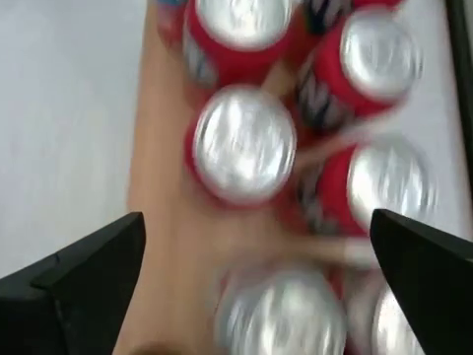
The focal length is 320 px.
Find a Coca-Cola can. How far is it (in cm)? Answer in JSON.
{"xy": [359, 74], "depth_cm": 18.2}
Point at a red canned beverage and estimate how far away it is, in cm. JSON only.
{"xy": [236, 40], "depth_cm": 18.0}
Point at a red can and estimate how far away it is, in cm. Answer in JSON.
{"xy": [310, 16], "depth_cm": 20.4}
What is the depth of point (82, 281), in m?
0.071
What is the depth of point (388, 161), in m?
0.170
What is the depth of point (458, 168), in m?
0.492
